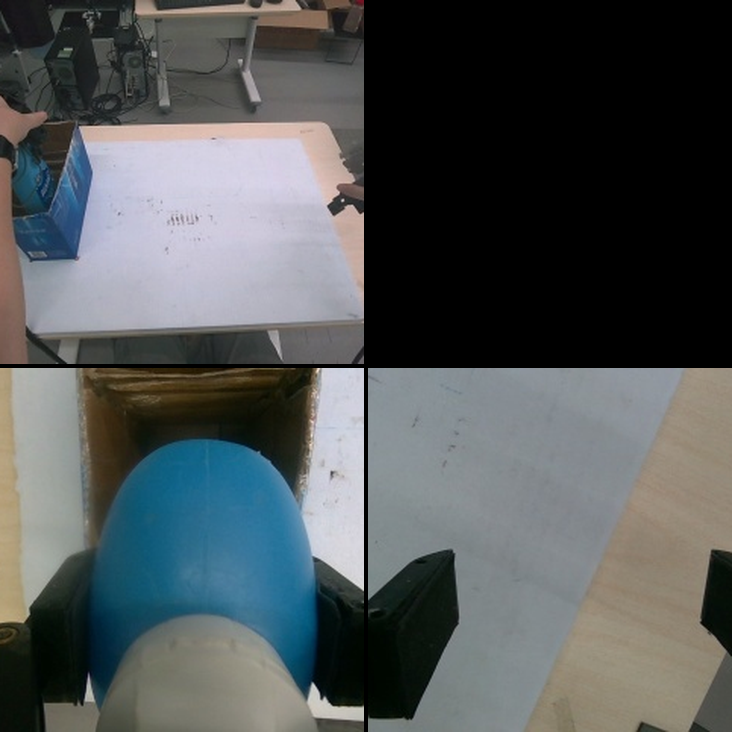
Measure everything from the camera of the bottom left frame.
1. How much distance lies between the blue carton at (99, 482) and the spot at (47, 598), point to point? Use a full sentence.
distance from the blue carton at (99, 482) to the spot at (47, 598) is roughly 10.7 cm
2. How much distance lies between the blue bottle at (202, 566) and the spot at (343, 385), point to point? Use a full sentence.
distance from the blue bottle at (202, 566) to the spot at (343, 385) is roughly 30.0 cm
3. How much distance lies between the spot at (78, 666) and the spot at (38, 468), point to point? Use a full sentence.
distance from the spot at (78, 666) to the spot at (38, 468) is roughly 29.4 cm
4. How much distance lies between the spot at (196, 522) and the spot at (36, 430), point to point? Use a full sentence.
distance from the spot at (196, 522) to the spot at (36, 430) is roughly 29.8 cm
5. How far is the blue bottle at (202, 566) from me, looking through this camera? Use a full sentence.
In camera coordinates, the blue bottle at (202, 566) has a depth of 7.2 cm.
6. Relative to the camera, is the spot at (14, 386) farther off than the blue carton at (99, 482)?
Yes.
